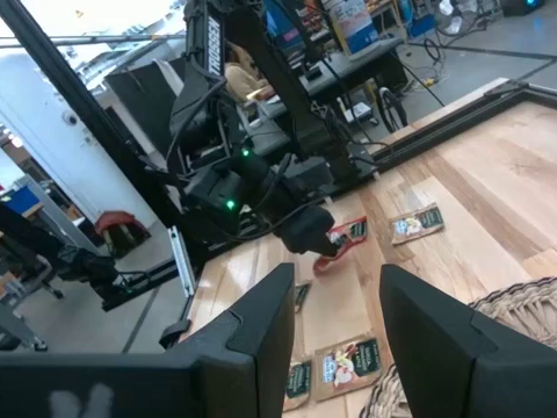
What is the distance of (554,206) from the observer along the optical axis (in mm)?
426

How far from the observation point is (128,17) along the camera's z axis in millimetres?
4498

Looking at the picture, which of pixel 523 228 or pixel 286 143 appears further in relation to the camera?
pixel 286 143

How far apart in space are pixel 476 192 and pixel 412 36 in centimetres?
529.6

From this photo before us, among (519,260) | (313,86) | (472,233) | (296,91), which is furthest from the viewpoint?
(313,86)

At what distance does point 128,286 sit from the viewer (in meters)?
0.90

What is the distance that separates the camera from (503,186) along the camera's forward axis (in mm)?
507

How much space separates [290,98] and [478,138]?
13.40 inches

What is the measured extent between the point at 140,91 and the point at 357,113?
231.7 centimetres

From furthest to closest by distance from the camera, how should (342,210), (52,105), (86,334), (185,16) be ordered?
1. (52,105)
2. (86,334)
3. (342,210)
4. (185,16)

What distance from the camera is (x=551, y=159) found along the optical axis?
496 mm

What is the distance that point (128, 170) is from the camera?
753 mm

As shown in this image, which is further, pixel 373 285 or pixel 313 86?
pixel 313 86

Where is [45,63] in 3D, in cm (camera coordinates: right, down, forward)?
(-39.5, -24.8, 66.5)

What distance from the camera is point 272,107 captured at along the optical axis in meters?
1.23

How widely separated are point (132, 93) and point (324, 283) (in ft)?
13.23

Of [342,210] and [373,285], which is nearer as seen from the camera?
[373,285]

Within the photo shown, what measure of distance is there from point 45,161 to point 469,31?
511.0cm

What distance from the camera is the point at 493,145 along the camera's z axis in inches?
23.76

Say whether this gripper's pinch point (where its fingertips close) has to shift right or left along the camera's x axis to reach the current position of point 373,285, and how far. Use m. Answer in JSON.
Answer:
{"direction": "right", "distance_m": 0.107}

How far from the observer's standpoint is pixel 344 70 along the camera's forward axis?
43.22 inches

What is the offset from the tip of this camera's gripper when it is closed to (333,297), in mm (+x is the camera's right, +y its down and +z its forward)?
(58, 101, 401)

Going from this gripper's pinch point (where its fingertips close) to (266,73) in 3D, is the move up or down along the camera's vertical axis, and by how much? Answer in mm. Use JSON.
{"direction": "up", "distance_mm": 243}

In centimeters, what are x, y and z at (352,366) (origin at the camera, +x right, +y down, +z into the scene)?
(7.8, 16.6, 39.2)

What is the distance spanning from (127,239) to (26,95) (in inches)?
64.01

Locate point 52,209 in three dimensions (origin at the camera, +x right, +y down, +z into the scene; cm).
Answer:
(-217.8, 0.6, 376.7)

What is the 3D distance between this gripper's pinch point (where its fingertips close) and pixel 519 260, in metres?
0.38
